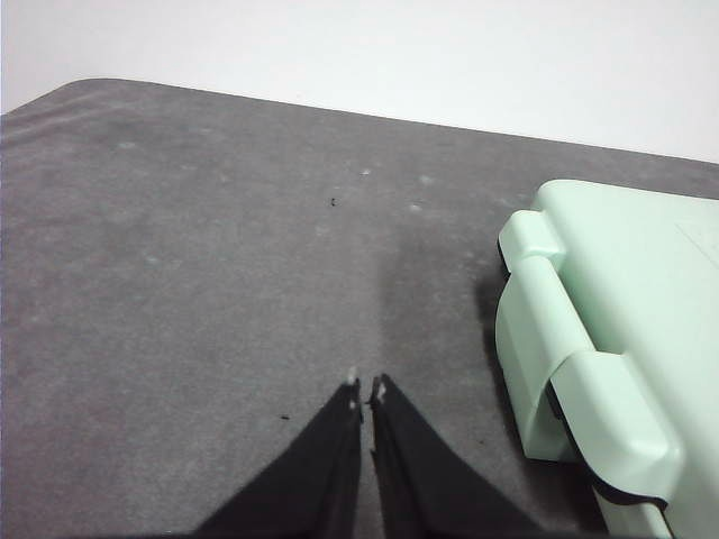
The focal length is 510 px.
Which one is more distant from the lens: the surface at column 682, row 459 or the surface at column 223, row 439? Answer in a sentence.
The surface at column 223, row 439 sits farther back.
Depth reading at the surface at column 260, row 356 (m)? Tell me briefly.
Estimated at 0.286 metres.
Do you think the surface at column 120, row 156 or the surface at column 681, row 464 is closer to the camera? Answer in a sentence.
The surface at column 681, row 464 is closest.
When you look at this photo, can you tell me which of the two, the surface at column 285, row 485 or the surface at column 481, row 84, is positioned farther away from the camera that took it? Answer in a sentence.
The surface at column 481, row 84 lies farther out.
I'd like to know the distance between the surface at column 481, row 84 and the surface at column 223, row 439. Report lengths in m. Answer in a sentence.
That's roughly 0.568 metres.
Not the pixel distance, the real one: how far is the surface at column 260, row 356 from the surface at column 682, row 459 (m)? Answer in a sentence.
I'd say 0.203 metres.
